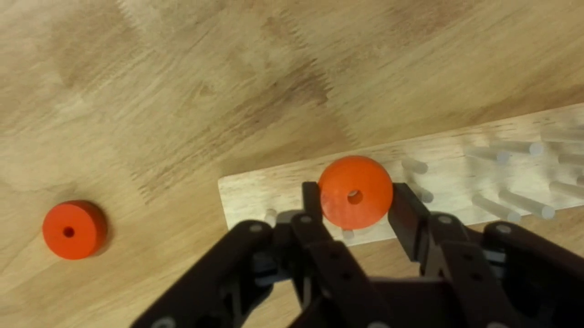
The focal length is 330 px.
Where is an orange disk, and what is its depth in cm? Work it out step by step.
Pixel: (356, 175)
Edges: (351, 155), (362, 228)
Size in the image = √((362 − 351)² + (228 − 155)²) = 74 px
True size ≈ 3.6 cm
Depth = focal length × true size / size in the image = 330 × 3.6 / 74 = 16.1 cm
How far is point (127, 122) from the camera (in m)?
0.21
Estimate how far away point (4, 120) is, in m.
0.21
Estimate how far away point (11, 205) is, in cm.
21.8
